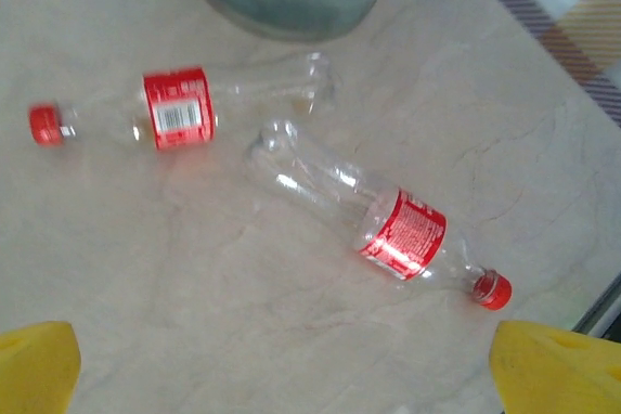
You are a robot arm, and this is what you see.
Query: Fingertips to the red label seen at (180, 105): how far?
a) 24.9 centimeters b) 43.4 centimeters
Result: a
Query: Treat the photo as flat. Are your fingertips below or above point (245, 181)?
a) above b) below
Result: b
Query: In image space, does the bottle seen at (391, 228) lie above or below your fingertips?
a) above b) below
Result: a
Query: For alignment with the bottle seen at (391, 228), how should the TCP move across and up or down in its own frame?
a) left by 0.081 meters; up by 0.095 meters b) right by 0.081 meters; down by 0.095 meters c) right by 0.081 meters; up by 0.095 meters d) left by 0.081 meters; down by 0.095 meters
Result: b
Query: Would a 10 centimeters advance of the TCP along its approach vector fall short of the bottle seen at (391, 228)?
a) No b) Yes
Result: b
